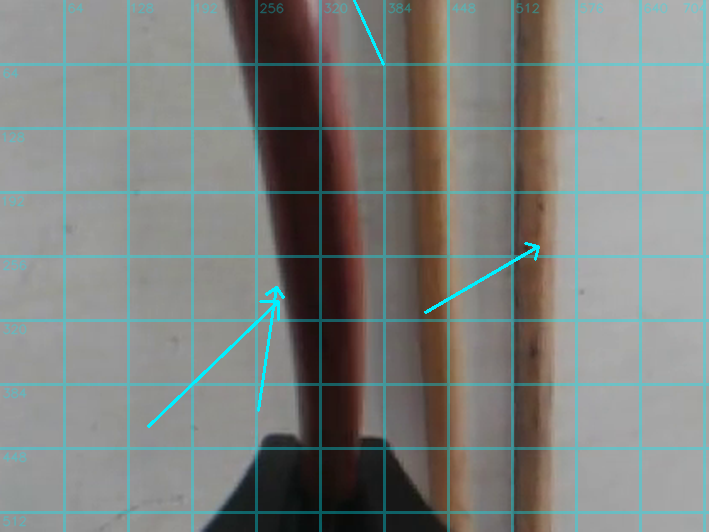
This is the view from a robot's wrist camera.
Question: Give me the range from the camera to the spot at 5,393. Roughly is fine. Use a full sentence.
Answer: The camera is separated from the spot at 5,393 by 5 in.

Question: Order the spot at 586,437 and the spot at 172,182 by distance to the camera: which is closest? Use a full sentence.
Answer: When the spot at 586,437 and the spot at 172,182 are compared by distance to the camera, the closer is the spot at 172,182.

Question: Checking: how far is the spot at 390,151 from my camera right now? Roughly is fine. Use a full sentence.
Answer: From where the picture was taken, the spot at 390,151 is about 5 in away.

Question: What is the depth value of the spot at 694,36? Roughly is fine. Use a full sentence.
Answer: Relative to the camera, the spot at 694,36 sits at a depth of 6 in.

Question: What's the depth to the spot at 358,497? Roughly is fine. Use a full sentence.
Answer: The camera is separated from the spot at 358,497 by 4 in.

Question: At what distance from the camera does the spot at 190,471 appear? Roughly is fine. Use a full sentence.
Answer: The spot at 190,471 has a depth from the camera of 5 in.

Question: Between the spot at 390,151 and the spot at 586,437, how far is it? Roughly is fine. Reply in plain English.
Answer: Straight-line distance, the spot at 586,437 to the spot at 390,151: 3 in.

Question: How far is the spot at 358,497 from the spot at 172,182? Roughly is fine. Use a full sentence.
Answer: Between the spot at 358,497 and the spot at 172,182, the distance is 2 in.

